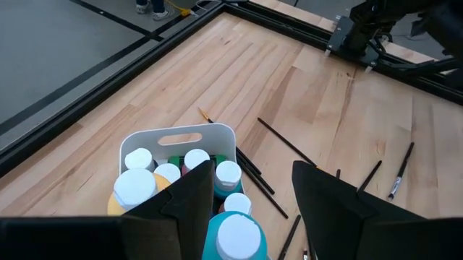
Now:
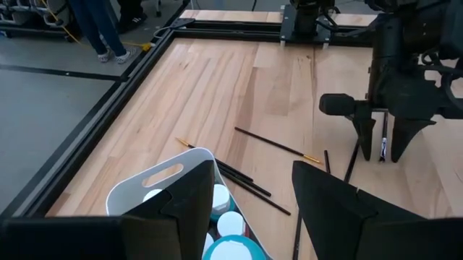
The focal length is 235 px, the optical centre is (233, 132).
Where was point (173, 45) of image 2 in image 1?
[219, 18]
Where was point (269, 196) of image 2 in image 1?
[272, 193]
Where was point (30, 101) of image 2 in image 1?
[58, 27]
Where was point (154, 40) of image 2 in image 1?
[195, 9]
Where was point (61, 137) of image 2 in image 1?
[77, 72]
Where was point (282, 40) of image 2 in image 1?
[328, 49]
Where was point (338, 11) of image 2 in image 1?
[390, 40]
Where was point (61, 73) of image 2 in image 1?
[96, 10]
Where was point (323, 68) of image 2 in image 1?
[359, 90]
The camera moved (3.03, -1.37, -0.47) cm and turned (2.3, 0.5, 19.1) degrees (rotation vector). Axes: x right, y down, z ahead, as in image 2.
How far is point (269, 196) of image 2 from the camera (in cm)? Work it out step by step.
Match in image 1: (272, 193)
Lens distortion: small
Corrected for the turn = (272, 193) rotated by (-2.3, -0.5, -19.1) degrees = (290, 187)
Shift in x = 290 - 269 = 21 px
Pixels from centre = 290 - 233 = 57 px
Depth = (focal length * move right - pixels from centre * move ahead) / shift = (235 * 3.03 - 57 * (-0.47)) / 21 = (712.05 - (-26.79)) / 21 = 738.84 / 21 = 35.2 cm
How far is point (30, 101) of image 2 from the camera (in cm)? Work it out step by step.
Match in image 1: (58, 27)
Lens distortion: small
Corrected for the turn = (58, 27) rotated by (-2.3, -0.5, -19.1) degrees = (34, 100)
Shift in x = 34 - 30 = 4 px, too small to triangulate
Depth by eye: about 190.2 cm
